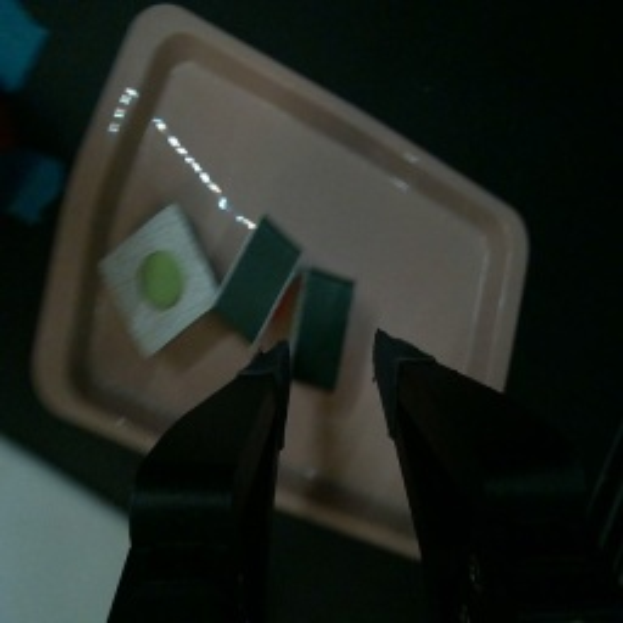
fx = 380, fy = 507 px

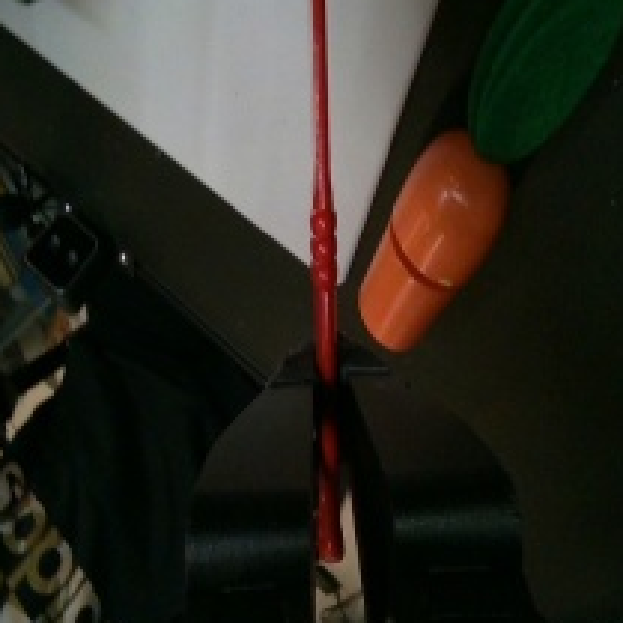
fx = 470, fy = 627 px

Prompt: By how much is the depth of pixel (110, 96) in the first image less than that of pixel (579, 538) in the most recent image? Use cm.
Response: 8.0 cm.

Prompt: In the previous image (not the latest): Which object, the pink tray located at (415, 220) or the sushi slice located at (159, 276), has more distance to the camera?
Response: The pink tray.

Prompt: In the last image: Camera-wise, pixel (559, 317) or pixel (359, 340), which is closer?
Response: Pixel (559, 317).

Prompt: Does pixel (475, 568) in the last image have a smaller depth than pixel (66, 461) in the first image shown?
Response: Yes.

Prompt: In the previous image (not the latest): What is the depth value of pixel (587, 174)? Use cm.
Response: 22.0 cm.

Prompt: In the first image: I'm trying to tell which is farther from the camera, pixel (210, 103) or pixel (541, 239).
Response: Pixel (541, 239).

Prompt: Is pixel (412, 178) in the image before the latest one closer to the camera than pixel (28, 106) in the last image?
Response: Yes.

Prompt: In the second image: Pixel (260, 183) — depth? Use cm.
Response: 24.6 cm.

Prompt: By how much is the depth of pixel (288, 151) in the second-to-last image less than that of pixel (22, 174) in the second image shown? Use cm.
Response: 19.7 cm.

